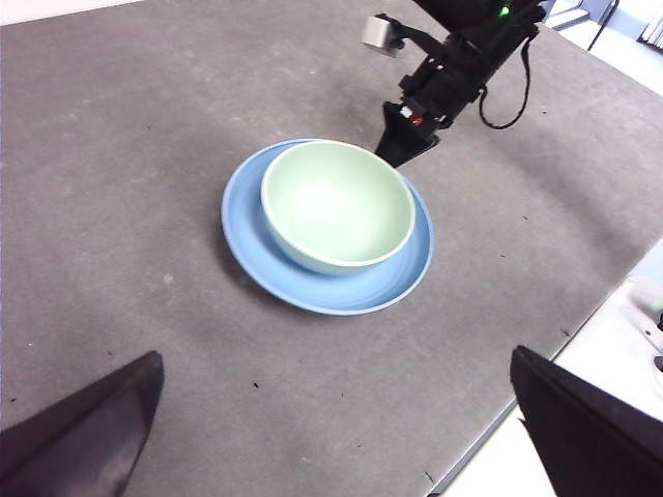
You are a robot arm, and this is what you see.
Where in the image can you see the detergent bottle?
I can't answer that: there isn't a detergent bottle in the photo.
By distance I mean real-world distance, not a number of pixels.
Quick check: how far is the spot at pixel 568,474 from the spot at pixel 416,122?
about 44.5 cm
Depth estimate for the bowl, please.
about 50.2 cm
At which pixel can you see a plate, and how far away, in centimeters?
312,295, 43.8 cm
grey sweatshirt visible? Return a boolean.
false
